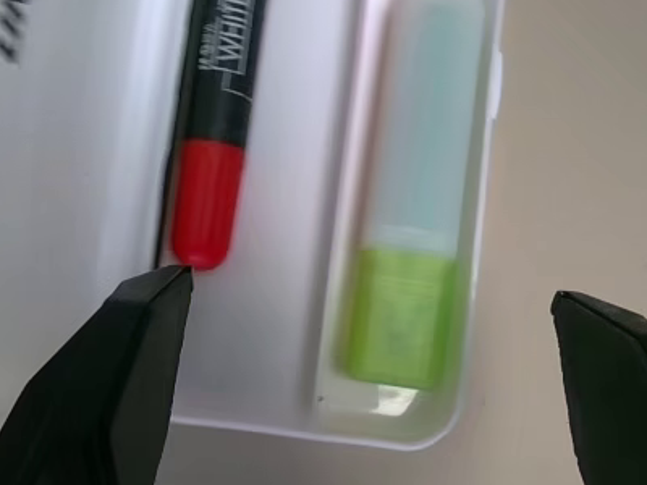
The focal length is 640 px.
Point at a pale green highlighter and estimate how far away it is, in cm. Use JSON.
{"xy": [403, 299], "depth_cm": 16.2}
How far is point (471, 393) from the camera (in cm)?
17.2
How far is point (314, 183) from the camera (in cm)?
17.6
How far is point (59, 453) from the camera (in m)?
0.073
